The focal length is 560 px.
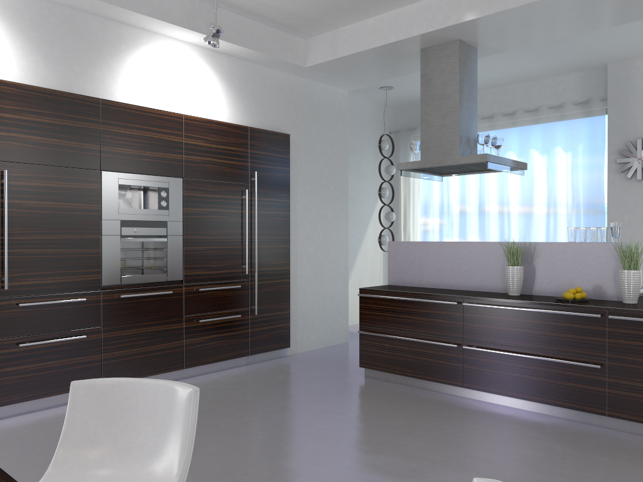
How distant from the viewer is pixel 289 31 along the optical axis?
229 inches

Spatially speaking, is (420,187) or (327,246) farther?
(420,187)

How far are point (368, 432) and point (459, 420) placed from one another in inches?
29.0

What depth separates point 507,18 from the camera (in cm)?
473

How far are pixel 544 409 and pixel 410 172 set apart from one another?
2665mm

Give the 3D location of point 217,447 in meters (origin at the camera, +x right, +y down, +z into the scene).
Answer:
(-0.66, 1.32, 3.55)

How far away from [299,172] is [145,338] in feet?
8.54

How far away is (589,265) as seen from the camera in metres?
4.39

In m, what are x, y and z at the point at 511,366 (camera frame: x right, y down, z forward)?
(1.48, 0.97, 4.33)

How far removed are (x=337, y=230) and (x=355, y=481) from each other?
13.6ft

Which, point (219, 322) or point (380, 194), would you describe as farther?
point (380, 194)

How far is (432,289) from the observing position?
17.0 feet

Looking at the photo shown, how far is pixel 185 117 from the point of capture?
5.23 meters

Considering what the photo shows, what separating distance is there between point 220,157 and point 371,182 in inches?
150

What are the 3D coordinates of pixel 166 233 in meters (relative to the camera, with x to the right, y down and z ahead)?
(-1.42, -0.07, 5.09)

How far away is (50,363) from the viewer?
434 centimetres

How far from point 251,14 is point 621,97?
4.61 metres

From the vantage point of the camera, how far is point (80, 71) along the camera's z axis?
15.0ft

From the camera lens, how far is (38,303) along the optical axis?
13.8ft

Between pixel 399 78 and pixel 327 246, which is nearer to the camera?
pixel 327 246

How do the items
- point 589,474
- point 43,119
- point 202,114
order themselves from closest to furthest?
point 589,474
point 43,119
point 202,114

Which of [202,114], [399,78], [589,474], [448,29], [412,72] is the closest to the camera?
[589,474]

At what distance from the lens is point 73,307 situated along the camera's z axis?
4.47 metres
